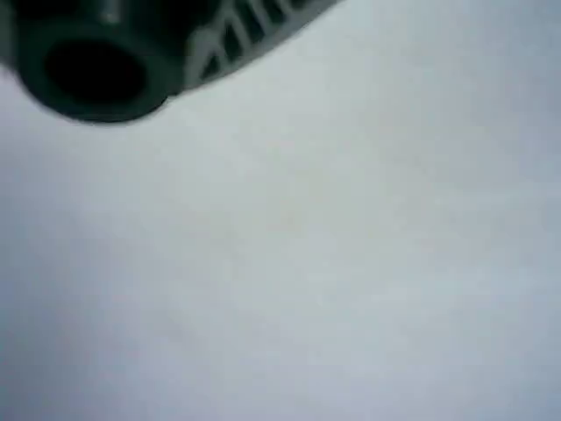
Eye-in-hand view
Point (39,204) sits 177 mm from the camera.
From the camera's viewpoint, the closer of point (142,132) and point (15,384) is point (142,132).
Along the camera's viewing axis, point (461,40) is 179 mm out.
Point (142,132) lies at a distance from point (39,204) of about 57 mm.
